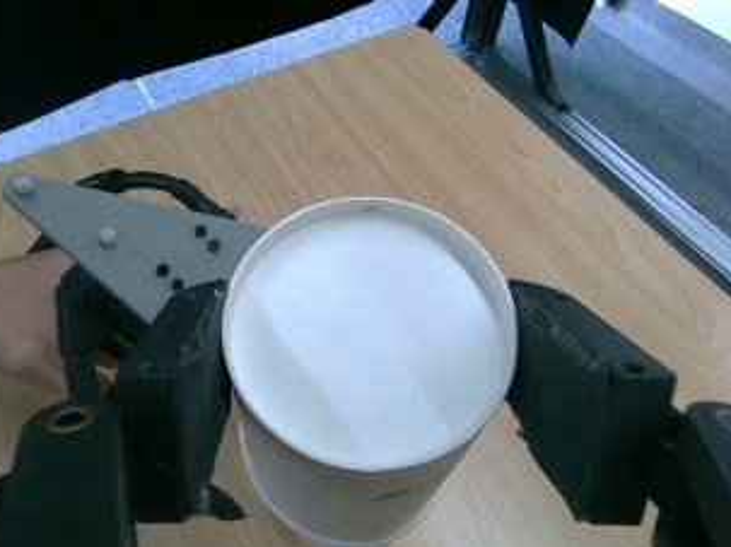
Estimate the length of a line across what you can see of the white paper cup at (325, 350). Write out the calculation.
Physical span ≈ 4.7 cm
Endpoints: (230, 289), (469, 443)
Span in the image = √((469 − 230)² + (443 − 289)²) = 284 px
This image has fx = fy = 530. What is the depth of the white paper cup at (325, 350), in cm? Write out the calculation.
Depth = focal length × physical span ÷ span in the image = 530 × 4.7 ÷ 284 = 8.8 cm
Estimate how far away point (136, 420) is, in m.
0.07
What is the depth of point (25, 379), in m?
0.25
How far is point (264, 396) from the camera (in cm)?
8.4
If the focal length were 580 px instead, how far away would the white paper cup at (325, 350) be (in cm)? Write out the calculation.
Depth = focal length × physical span ÷ span in the image = 580 × 4.7 ÷ 284 = 9.6 cm
